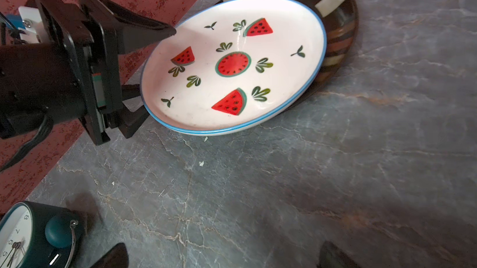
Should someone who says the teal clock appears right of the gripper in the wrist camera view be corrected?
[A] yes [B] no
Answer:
[A] yes
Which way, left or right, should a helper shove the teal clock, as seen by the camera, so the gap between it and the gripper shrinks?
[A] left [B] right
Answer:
[B] right
